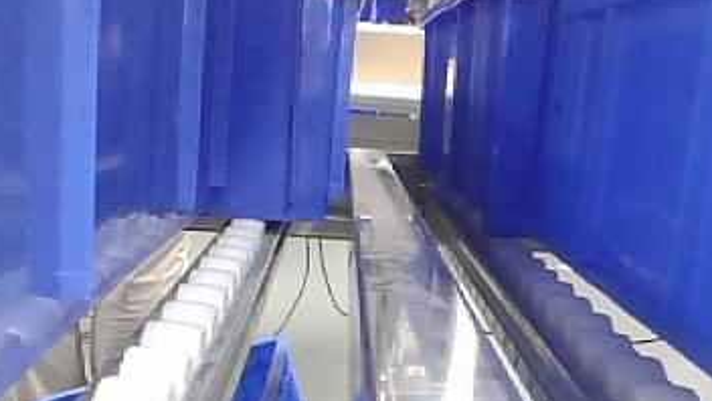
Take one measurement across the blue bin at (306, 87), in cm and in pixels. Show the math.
Real size ≈ 7.9 cm
Endpoints: (234, 80), (347, 92)
Size in pixels = √((347 - 234)² + (92 - 80)²) = 114 px
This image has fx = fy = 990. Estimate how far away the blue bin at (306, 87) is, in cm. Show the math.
Depth = focal length · real size / size in pixels = 990 · 7.9 / 114 = 68.6 cm
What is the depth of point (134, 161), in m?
0.47
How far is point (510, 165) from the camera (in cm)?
63.0
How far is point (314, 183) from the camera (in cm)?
68.7
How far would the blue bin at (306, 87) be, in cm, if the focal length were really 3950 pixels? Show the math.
Depth = focal length · real size / size in pixels = 3950 · 7.9 / 114 = 273.7 cm
